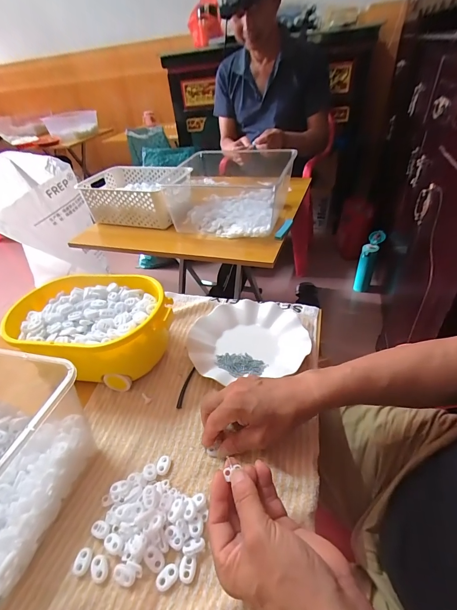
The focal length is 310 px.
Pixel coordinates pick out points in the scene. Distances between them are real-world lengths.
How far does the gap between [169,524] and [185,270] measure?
1.079m

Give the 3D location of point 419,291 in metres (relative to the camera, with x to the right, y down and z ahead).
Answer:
(0.834, -0.056, 1.373)

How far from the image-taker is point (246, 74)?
1.224 metres

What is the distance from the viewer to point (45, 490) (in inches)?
11.66

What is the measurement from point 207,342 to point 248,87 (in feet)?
3.847

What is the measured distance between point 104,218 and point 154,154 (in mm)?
699

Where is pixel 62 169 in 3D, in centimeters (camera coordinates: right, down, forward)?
(-67.1, -54.4, 126.9)

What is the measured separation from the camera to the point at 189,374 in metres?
0.465

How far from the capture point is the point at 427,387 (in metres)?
0.360

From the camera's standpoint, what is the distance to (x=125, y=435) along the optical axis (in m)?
0.390

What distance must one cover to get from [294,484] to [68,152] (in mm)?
2721

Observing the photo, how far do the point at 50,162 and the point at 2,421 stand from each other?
3.919 ft

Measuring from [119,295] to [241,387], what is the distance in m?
0.260

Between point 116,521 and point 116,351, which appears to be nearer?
point 116,521

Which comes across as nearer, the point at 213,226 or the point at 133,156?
the point at 213,226

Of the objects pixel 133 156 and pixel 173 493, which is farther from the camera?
pixel 133 156

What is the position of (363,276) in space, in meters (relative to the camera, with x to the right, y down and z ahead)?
(0.592, -0.120, 1.380)

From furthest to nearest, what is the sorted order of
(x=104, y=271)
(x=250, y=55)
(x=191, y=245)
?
(x=104, y=271) > (x=250, y=55) > (x=191, y=245)

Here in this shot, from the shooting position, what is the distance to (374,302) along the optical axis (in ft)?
4.545

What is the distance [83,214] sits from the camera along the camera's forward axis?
1302mm

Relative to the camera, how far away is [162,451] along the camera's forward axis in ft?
1.219

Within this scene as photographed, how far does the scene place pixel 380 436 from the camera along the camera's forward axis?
16.26 inches

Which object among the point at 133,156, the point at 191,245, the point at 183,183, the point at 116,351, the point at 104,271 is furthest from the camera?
the point at 133,156
